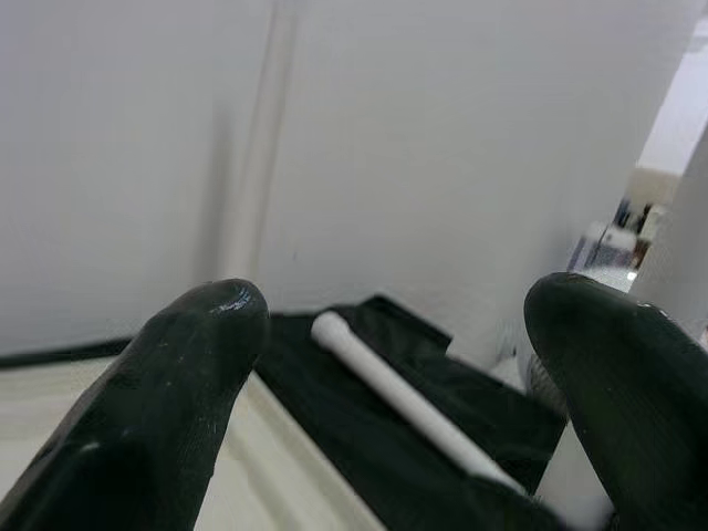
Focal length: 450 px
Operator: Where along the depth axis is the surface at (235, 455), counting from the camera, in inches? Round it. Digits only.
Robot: 16
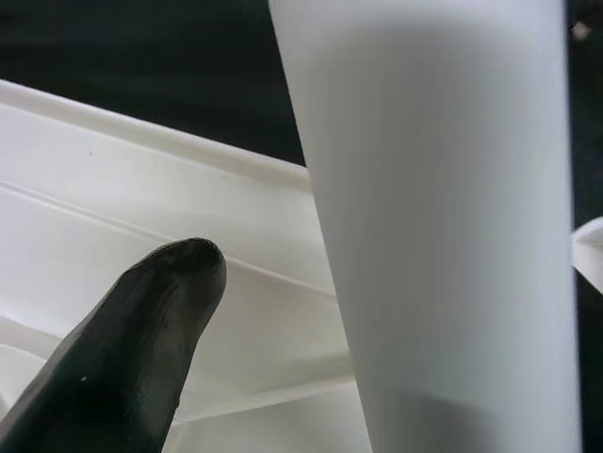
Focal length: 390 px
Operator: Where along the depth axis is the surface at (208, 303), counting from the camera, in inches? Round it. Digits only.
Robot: 3
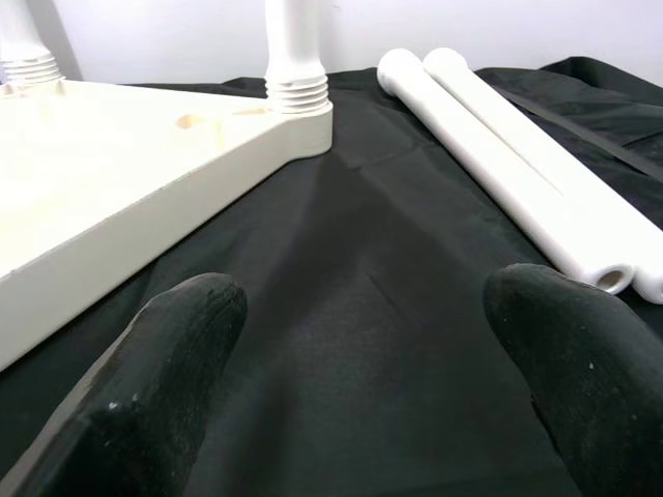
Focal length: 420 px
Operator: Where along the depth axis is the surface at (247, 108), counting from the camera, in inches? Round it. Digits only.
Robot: 12
